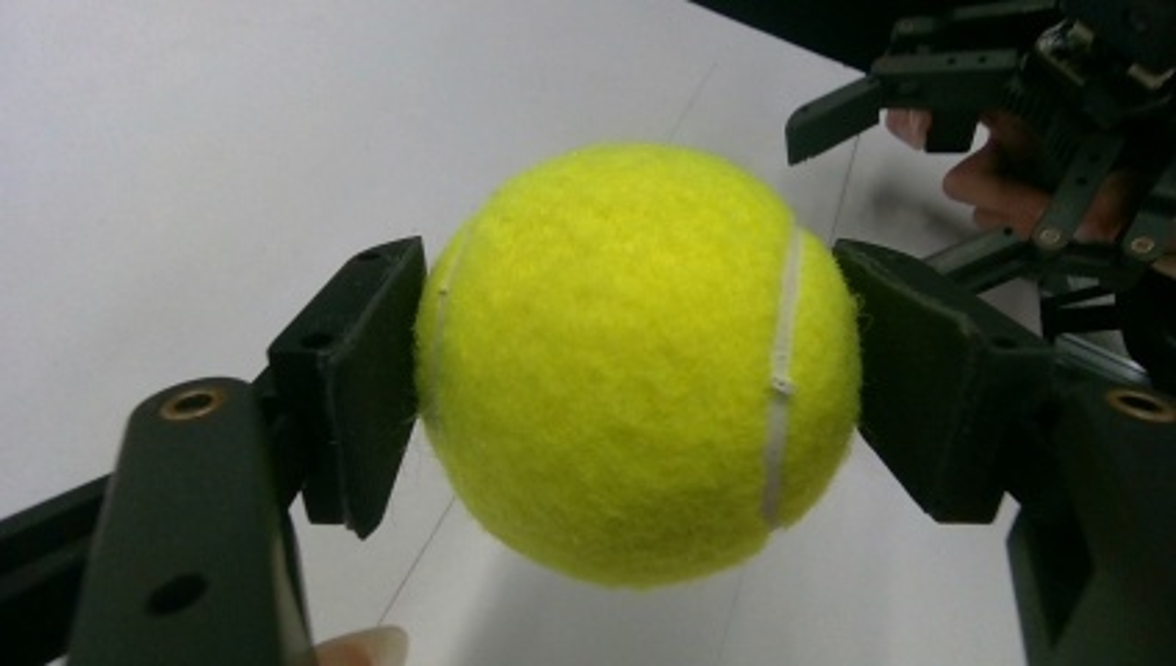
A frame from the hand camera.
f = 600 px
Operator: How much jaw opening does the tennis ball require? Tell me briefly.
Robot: Roughly 0.052 m.
